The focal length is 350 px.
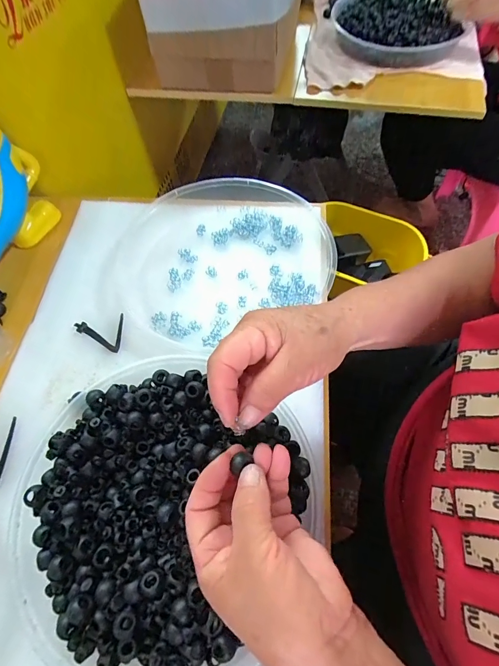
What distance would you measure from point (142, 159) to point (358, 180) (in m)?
0.87

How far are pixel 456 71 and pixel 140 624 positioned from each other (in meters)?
1.07

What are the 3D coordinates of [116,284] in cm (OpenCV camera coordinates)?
(-15.4, -5.6, 40.3)

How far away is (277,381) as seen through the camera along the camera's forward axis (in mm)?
215

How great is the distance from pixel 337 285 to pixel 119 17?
23.62 inches

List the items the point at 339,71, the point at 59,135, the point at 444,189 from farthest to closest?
the point at 444,189 > the point at 59,135 > the point at 339,71

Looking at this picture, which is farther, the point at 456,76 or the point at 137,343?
the point at 456,76

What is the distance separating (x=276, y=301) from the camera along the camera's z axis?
1.269 feet

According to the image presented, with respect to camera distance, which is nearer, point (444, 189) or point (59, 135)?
point (59, 135)

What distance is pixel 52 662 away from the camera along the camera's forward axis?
0.734 feet

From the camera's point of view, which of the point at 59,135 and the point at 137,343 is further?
the point at 59,135

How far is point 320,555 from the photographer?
0.668ft

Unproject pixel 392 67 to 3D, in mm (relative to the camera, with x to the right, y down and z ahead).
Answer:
(320, -595, 777)

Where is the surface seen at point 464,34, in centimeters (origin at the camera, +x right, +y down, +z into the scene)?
(53.2, -73.8, 85.8)

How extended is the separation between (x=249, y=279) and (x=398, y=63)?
0.74 metres

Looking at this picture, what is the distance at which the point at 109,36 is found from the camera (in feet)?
2.08

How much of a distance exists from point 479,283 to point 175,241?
327mm

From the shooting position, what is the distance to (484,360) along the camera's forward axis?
23.0 cm

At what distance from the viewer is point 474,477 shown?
207 millimetres

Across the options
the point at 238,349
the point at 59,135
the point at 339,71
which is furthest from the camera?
the point at 59,135

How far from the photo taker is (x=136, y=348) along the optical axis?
0.37 metres

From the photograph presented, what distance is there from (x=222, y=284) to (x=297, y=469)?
0.732 feet

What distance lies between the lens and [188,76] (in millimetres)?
661
